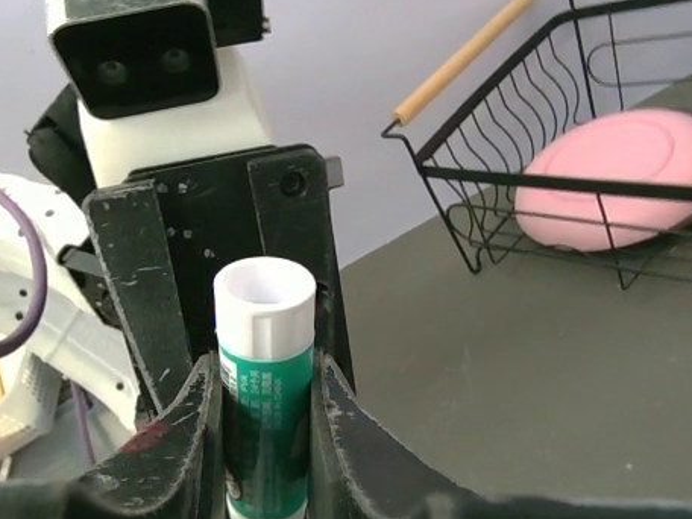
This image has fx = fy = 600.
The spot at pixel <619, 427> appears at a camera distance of 0.483 m.
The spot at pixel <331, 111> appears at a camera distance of 0.741 m.
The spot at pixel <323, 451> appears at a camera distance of 0.090 m.
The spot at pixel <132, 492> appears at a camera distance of 0.066 m.
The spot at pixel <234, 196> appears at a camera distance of 0.180 m.
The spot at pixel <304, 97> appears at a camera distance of 0.724 m.
